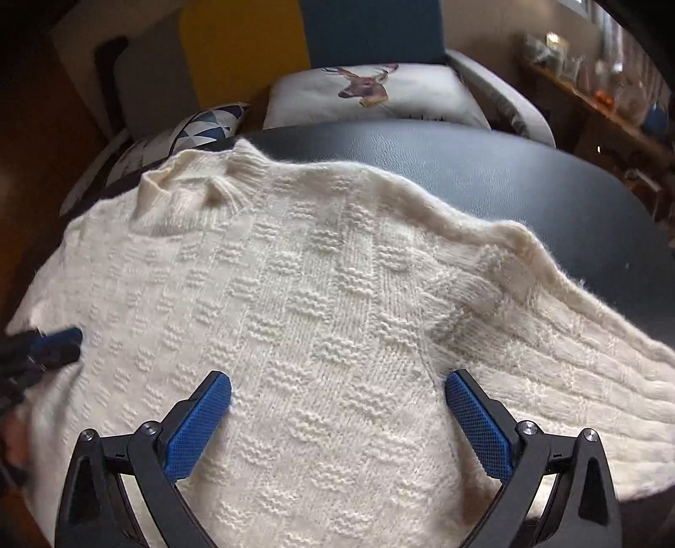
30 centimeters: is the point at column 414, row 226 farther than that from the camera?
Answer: No
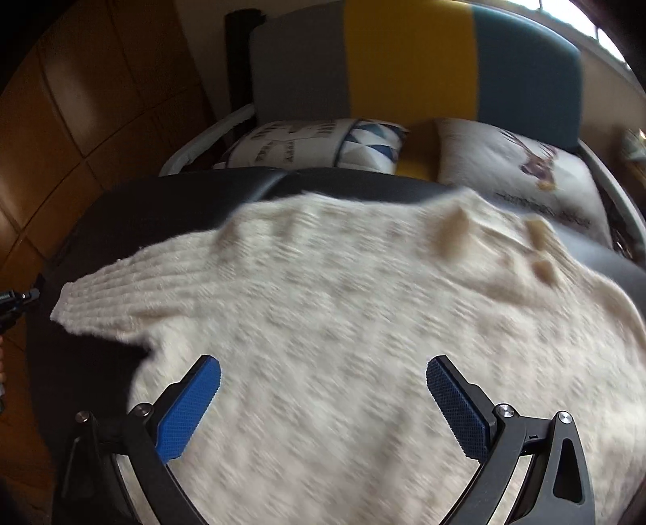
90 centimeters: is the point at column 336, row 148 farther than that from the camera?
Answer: No
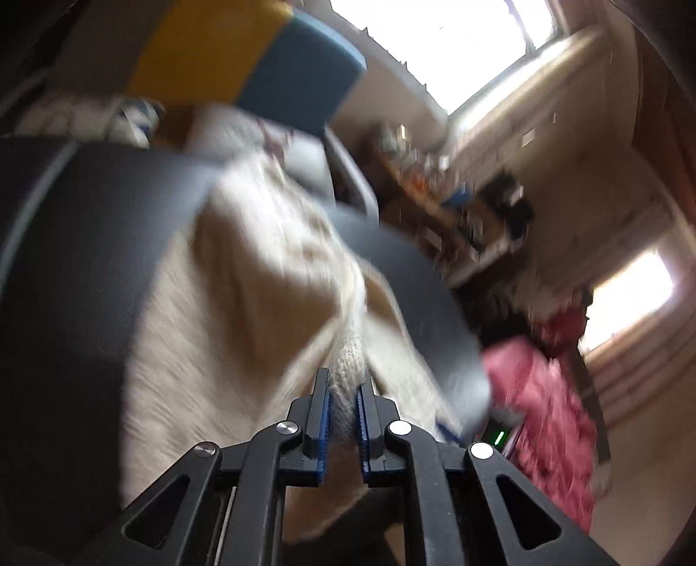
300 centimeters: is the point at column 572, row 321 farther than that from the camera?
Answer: No
